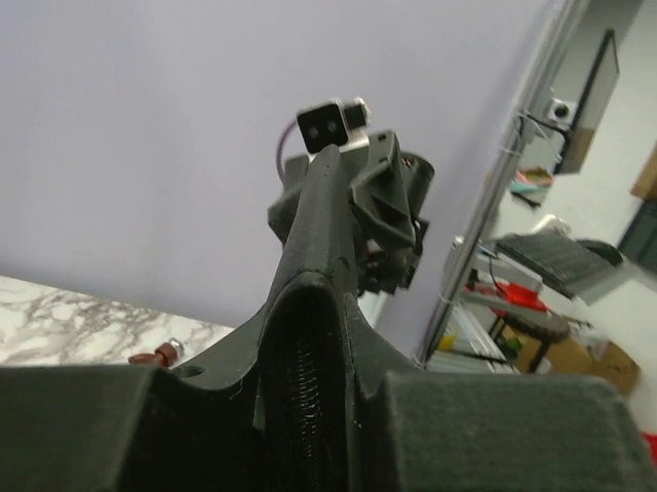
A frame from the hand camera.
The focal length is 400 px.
* **depth excess of pixel x=513, y=201 over pixel x=273, y=272 (millimeters):** 2881
* **depth excess of pixel x=220, y=306 over pixel x=349, y=317 (millimeters):** 781
* **depth excess of pixel x=609, y=308 over pixel x=30, y=47 (millimeters):** 1833
* **spatial distance pixel x=30, y=47 to pixel x=641, y=328 (millimeters):** 2945
